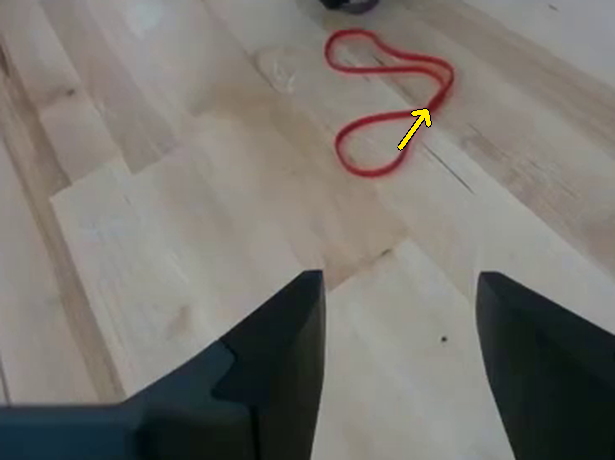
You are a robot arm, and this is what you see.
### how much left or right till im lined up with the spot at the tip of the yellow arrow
Right 2.5cm

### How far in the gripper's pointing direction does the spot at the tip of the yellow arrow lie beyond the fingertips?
16.5cm

